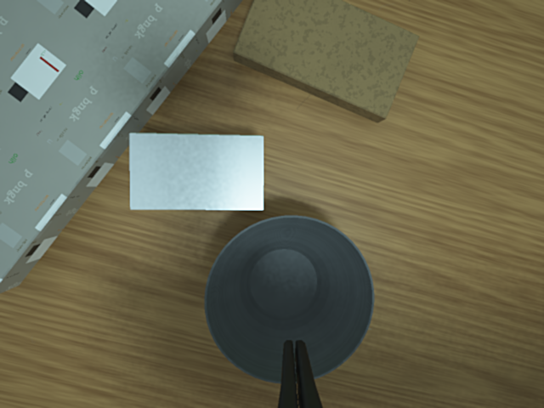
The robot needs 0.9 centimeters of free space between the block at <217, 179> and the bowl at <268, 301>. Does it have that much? No
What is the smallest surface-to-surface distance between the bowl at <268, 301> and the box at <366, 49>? 7.7 centimeters
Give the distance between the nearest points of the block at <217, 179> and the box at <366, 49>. 4.3 centimeters
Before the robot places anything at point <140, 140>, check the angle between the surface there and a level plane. 0°
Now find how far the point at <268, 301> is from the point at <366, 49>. 16.8 centimeters
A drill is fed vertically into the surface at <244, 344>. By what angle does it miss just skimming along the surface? 32°
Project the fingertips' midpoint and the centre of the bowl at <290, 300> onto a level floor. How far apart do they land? 0.8 centimeters
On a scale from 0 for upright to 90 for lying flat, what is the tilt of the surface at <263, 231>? 32°
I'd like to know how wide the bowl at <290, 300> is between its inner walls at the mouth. 9.1 centimeters
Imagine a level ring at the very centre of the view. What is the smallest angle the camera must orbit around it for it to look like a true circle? 5°
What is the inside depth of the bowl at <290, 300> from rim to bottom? 3.5 centimeters
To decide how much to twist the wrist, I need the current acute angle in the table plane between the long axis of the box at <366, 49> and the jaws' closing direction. 21°
